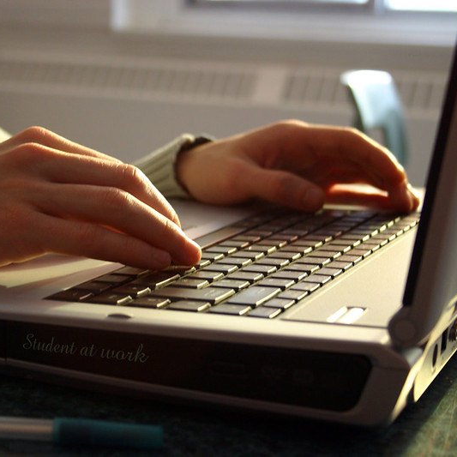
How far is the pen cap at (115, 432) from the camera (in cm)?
75.7
